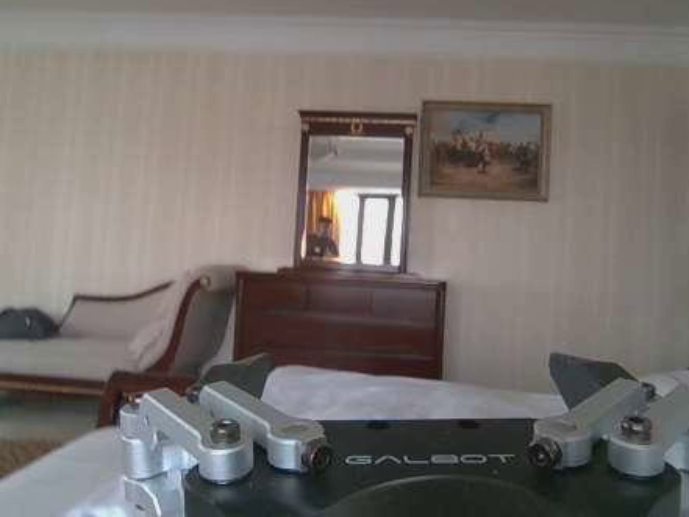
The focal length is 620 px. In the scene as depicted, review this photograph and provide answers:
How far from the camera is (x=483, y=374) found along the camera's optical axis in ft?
11.90

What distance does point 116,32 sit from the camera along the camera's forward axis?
391.4 centimetres

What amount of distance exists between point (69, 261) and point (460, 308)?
2.44 metres

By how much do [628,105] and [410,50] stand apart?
135.1 centimetres

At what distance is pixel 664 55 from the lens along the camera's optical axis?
3505 millimetres

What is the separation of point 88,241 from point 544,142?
287.3 cm

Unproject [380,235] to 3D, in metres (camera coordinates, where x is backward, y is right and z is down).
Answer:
(-3.691, 0.219, -0.144)

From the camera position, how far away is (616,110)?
3542mm

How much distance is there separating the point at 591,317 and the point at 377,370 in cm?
132.8

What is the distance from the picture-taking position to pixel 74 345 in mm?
3478

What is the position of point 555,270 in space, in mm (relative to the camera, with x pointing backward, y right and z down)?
(-3584, 1247, 72)

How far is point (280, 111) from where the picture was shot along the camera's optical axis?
379.4cm

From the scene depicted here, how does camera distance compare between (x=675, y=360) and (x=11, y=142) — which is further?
(x=11, y=142)

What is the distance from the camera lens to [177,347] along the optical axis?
3145 mm

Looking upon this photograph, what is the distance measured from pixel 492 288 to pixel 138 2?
8.892 feet

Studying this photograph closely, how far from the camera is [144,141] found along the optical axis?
3.90 metres

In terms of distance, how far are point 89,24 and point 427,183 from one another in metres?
2.38

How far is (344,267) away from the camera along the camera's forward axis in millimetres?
3715

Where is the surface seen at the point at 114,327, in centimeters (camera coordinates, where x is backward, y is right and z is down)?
(-378.4, -136.8, 40.7)
